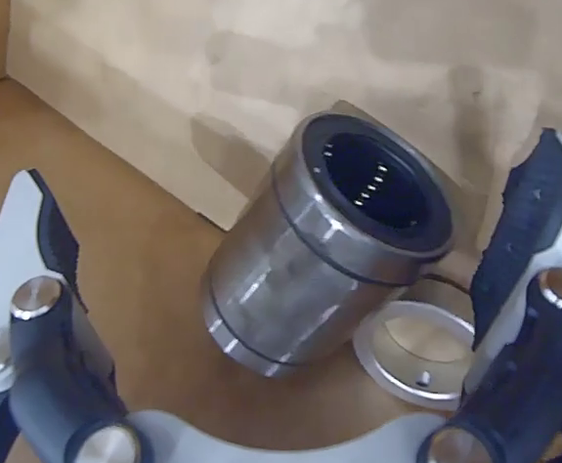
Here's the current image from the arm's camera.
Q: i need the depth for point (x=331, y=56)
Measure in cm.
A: The z-distance from the camera to point (x=331, y=56) is 13.0cm.
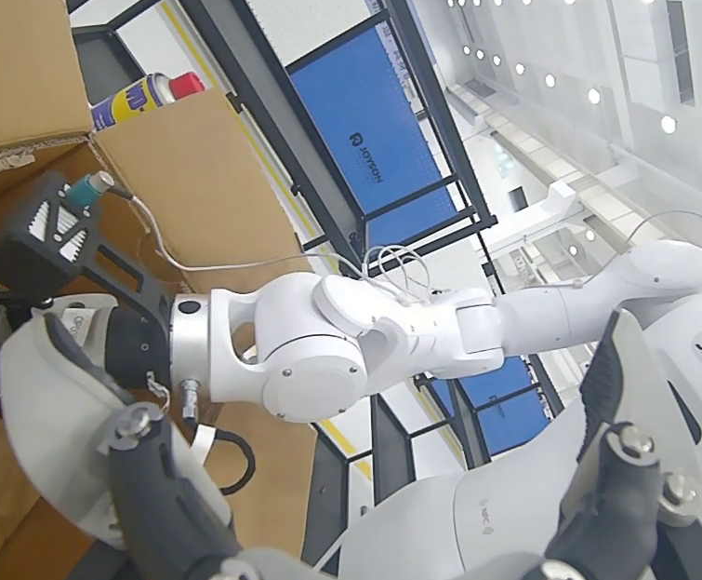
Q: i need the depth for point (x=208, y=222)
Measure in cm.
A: The z-distance from the camera to point (x=208, y=222) is 41.6cm.
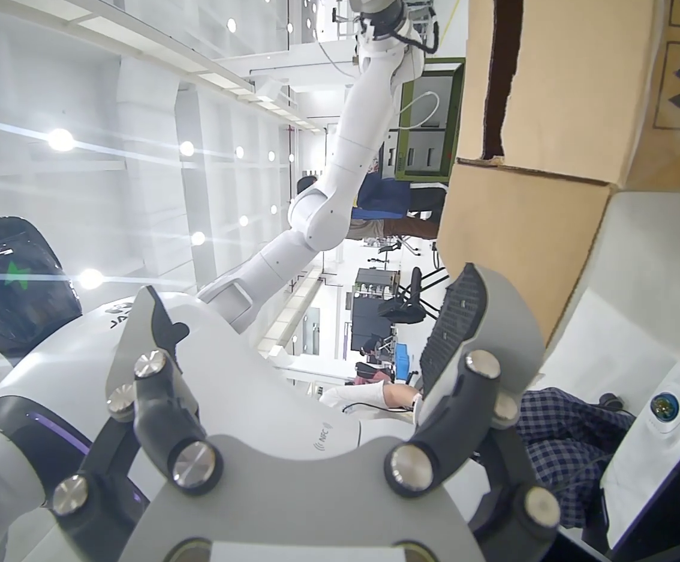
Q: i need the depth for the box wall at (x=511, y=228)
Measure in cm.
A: The z-distance from the camera to the box wall at (x=511, y=228) is 21.6cm.
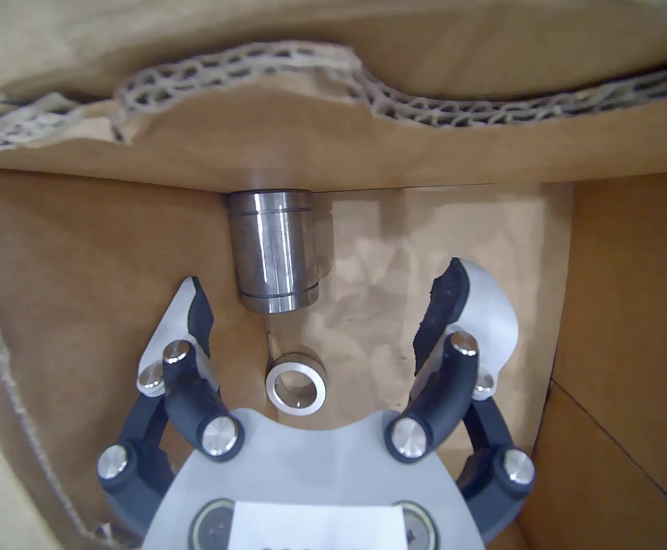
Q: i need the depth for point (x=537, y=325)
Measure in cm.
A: The z-distance from the camera to point (x=537, y=325) is 16.5cm.
